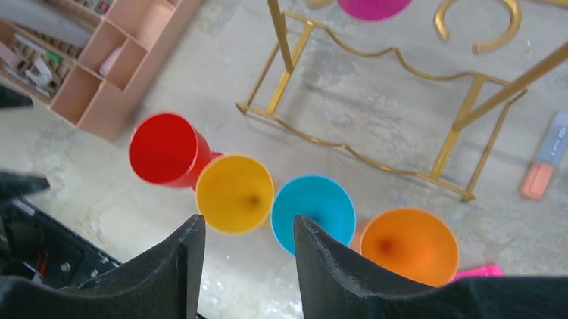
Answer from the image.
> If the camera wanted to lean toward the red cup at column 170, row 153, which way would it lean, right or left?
left
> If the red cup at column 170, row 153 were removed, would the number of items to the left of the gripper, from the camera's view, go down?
yes
